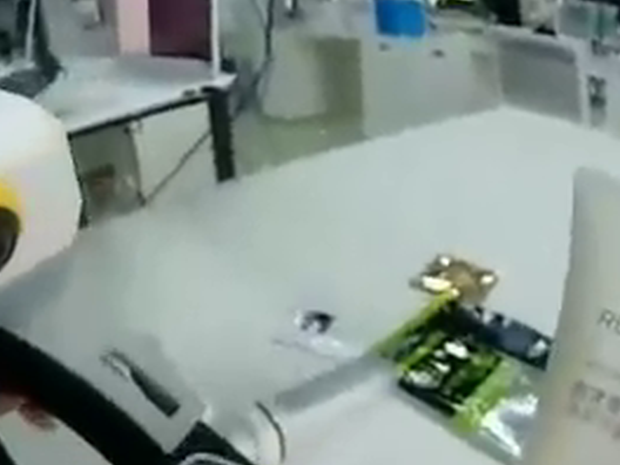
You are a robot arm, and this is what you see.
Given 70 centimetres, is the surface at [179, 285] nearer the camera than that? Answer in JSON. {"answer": true}
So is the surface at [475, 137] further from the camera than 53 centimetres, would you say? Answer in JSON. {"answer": true}
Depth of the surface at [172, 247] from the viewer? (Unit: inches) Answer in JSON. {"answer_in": 18.7}
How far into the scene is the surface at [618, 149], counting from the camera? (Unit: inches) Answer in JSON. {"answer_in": 31.3}
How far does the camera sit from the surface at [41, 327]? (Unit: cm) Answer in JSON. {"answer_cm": 12.3}
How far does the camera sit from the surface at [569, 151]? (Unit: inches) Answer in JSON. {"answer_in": 30.1}
